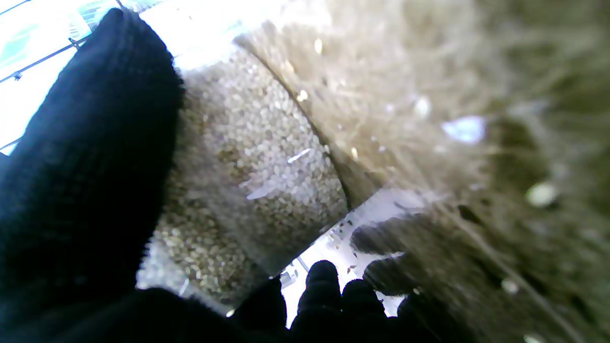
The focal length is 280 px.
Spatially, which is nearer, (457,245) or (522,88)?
(522,88)

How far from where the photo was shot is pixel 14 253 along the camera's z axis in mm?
50

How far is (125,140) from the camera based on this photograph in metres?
0.062

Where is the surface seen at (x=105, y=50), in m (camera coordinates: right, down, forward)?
(-0.045, -0.027, 0.064)

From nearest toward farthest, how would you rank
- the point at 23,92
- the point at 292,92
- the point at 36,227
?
the point at 36,227 < the point at 292,92 < the point at 23,92

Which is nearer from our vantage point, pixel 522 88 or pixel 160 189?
pixel 522 88

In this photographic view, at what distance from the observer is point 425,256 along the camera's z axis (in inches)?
2.84

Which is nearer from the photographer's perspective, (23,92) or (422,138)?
(422,138)

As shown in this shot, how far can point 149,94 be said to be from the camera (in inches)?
2.65

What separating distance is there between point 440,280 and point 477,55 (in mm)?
62

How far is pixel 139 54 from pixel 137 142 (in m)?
0.022

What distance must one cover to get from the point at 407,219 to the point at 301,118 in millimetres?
38

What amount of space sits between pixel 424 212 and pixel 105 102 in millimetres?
73

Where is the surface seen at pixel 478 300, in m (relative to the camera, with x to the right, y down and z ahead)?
(0.040, 0.029, 0.062)

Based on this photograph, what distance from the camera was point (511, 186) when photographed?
3.7 centimetres

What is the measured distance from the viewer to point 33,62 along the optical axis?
60.23 inches

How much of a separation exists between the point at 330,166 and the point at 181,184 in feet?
0.135

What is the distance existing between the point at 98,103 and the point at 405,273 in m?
0.096

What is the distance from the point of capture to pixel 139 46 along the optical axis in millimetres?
68

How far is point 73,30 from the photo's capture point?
1.614m

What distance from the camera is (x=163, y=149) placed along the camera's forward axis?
0.229ft

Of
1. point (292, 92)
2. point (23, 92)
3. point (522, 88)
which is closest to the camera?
point (522, 88)

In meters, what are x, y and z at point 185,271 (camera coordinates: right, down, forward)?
(-0.034, 0.029, 0.080)
